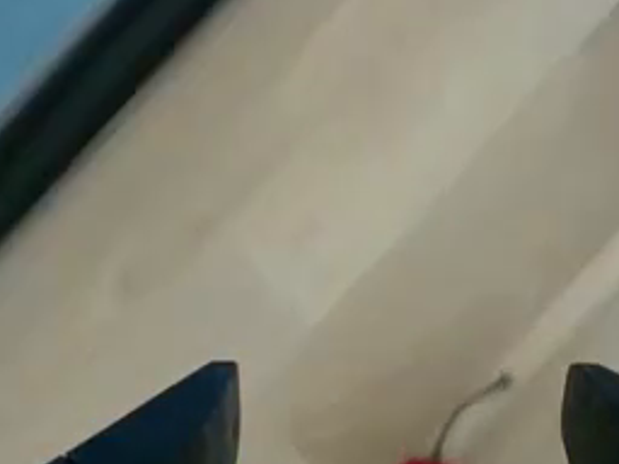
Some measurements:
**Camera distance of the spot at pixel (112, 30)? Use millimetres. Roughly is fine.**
260 millimeters

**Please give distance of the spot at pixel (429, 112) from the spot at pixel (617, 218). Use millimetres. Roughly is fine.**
66 millimeters

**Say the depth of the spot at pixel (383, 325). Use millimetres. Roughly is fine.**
239 millimeters

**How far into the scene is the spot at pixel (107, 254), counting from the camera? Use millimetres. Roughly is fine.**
263 millimeters

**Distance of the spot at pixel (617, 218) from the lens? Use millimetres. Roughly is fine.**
230 millimeters

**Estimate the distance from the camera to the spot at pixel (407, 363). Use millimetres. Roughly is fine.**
235 millimeters

